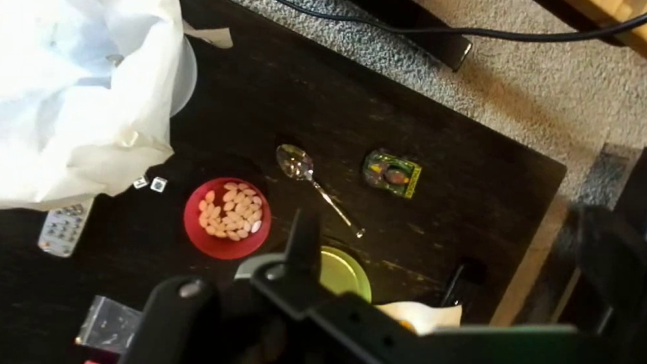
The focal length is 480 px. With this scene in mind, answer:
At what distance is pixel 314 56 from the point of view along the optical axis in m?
0.705

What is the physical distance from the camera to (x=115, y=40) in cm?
44.7

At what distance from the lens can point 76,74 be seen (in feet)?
1.676

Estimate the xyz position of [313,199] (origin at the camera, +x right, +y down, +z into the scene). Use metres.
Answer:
(-0.015, 0.027, 0.748)

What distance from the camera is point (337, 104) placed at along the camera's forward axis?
0.720 m

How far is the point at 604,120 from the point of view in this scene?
1183 millimetres

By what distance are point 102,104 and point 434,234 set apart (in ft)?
1.759

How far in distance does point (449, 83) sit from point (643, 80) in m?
0.519

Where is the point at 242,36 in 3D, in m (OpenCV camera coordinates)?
(-0.115, -0.210, 0.696)

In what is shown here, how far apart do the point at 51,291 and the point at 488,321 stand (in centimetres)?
69.2

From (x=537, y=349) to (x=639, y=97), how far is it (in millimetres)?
1359

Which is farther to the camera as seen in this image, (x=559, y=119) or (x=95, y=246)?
(x=559, y=119)

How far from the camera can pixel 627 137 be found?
1.199 meters

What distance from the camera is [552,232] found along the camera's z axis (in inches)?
48.64

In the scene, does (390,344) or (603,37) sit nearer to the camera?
(390,344)

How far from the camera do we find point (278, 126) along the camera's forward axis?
722mm

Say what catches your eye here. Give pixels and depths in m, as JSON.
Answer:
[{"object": "spoon", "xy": [318, 184], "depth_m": 0.743}, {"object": "toy car", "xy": [392, 173], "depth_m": 0.727}]

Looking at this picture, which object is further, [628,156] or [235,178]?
[628,156]
